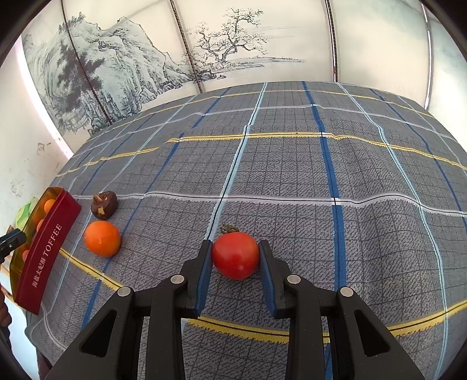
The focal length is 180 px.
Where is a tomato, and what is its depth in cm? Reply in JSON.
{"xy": [235, 251], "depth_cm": 10.6}
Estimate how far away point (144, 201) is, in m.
0.196
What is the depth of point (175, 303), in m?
0.065
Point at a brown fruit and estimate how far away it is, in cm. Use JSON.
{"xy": [104, 205], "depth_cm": 18.5}
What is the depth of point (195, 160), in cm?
22.5
